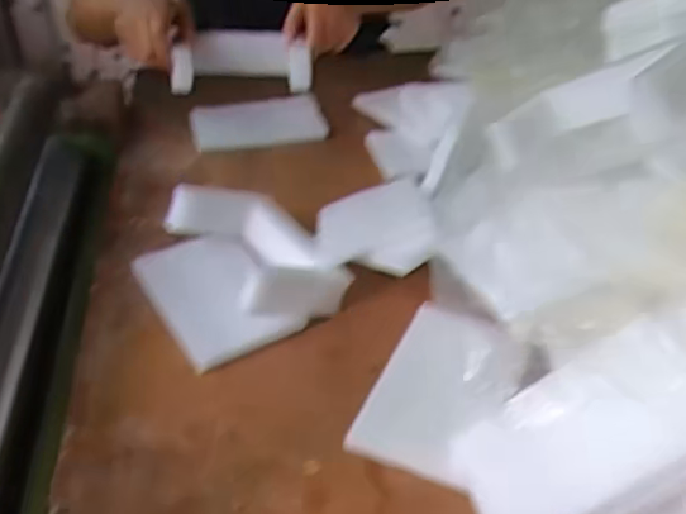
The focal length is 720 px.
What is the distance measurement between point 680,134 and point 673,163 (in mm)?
21

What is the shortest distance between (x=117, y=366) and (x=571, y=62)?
0.75 m

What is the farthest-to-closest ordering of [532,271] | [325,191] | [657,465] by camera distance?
[325,191]
[532,271]
[657,465]

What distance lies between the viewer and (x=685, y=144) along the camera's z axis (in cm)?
50.2

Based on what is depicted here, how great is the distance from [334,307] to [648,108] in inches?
12.74

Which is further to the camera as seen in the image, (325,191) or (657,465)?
(325,191)

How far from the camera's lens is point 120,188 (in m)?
0.91

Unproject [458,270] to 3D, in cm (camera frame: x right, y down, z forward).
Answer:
(9.8, 1.1, 61.2)

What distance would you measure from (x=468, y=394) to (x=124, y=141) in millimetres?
643

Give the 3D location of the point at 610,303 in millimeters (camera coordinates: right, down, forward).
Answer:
(191, 33, 514)

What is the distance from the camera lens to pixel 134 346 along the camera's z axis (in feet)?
2.18

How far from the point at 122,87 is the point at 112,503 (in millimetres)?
704

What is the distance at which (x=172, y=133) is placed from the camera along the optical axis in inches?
39.24

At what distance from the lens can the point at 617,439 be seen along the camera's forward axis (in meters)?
0.47

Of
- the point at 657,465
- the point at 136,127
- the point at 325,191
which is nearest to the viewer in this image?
the point at 657,465

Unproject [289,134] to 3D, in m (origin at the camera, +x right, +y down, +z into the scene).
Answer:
(-0.072, -0.163, 0.965)

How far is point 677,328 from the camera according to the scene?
0.47 m

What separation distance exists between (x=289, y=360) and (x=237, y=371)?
48 mm

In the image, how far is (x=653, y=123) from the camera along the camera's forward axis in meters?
0.52

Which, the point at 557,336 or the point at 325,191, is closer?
the point at 557,336

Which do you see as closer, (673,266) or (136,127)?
(673,266)

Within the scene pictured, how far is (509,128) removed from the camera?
63.0 centimetres

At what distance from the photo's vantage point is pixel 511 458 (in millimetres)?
504
